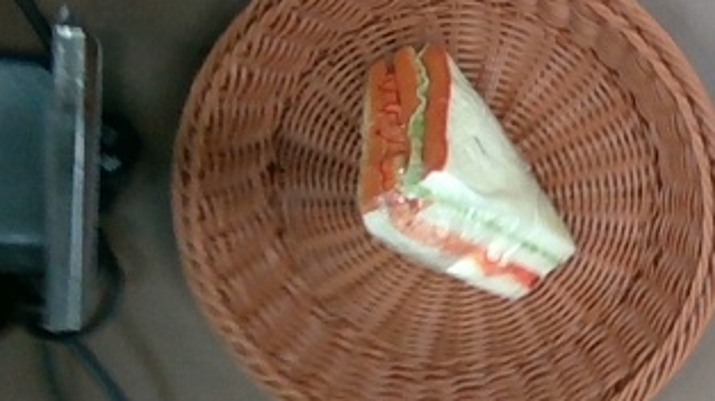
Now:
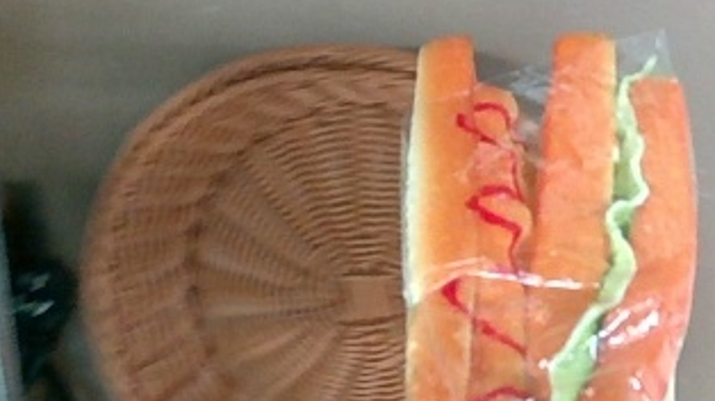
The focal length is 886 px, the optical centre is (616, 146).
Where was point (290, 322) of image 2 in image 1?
hidden
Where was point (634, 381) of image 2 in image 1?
moved
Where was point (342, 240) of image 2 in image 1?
hidden
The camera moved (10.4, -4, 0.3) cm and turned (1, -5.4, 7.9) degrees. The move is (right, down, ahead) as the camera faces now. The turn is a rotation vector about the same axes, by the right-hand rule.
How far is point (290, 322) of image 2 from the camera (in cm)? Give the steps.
In image 1: hidden, so can't triangulate
Estimated depth ≈ 51.6 cm
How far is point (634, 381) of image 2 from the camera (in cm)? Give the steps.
In image 1: it moved, so can't triangulate
Estimated depth ≈ 12.3 cm
